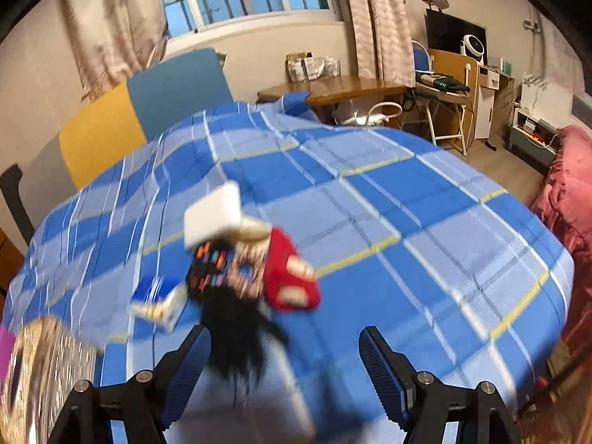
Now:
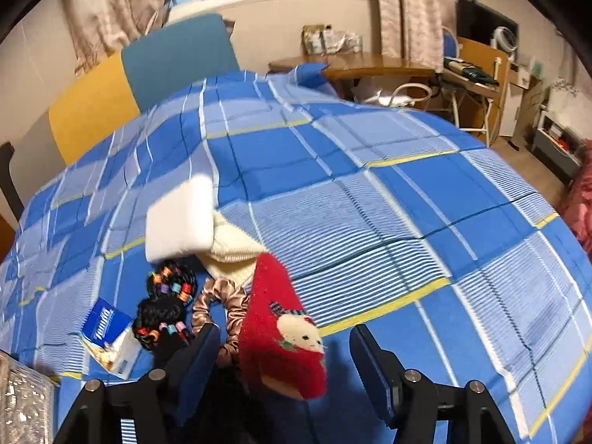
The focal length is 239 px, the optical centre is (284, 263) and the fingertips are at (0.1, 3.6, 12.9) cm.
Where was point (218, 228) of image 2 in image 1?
[241, 220]
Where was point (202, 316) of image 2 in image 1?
[234, 274]
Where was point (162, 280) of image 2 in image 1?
[203, 253]
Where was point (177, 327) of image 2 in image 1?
[218, 280]
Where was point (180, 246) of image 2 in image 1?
[216, 232]
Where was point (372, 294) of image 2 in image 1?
[346, 250]
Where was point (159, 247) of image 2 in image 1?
[198, 234]
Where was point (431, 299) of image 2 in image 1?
[387, 250]
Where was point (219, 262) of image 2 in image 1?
[243, 240]
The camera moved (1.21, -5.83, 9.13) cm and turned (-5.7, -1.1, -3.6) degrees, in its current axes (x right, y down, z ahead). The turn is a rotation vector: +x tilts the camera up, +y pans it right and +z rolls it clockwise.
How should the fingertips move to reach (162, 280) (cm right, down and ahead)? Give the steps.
Same point in image 1: (203, 253)
Lens distortion: large, but it mostly cancels out here
Without the rotation = (203, 253) rotated by (5.7, 1.1, 3.6) degrees = (209, 224)
Disparity in y = 224 - 280 = -56 px
Pixels from centre = 224 - 263 = -39 px
Depth = (focal length * move down - pixels from centre * move ahead) / disparity = (239 * (-5.83) - (-39) * 9.13) / (-56) = (-1393.37 - (-356.07)) / (-56) = -1037.3 / (-56) = 18.5 cm
Right of the camera: about -10.5 cm
Down from the camera: about 1.4 cm
From the fingertips = (right, down, depth) - fingertips = (-10.5, 1.4, 18.5) - (0.1, 3.6, 12.9) = (-10.6, -2.2, 5.6) cm
If I closed now, would that point be between the fingertips? no
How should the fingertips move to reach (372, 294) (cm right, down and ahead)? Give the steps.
Same point in image 1: (346, 250)
Lens distortion: small
Without the rotation = (346, 250) rotated by (5.7, 1.1, 3.6) degrees = (353, 230)
Disparity in y = 230 - 294 = -64 px
Pixels from centre = 230 - 263 = -33 px
Depth = (focal length * move down - pixels from centre * move ahead) / disparity = (239 * (-5.83) - (-33) * 9.13) / (-64) = (-1393.37 - (-301.29)) / (-64) = -1092.08 / (-64) = 17.1 cm
Right of the camera: about 6.7 cm
Down from the camera: about 2.3 cm
From the fingertips = (right, down, depth) - fingertips = (6.7, 2.3, 17.1) - (0.1, 3.6, 12.9) = (6.6, -1.3, 4.2) cm
If I closed now, would that point be between the fingertips? no
